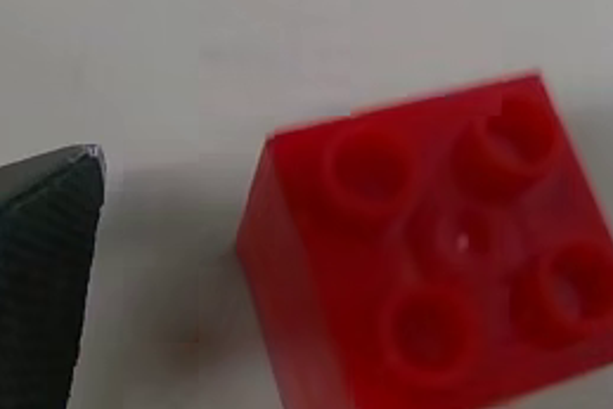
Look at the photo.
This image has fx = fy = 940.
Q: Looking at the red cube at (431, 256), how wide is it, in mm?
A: Approximately 39 mm
